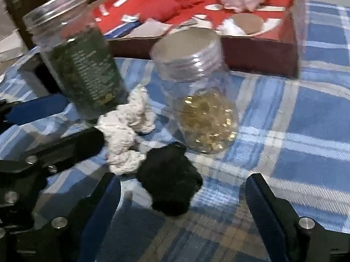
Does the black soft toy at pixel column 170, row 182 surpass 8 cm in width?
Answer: No.
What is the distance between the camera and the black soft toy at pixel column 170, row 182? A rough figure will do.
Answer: 12 cm.
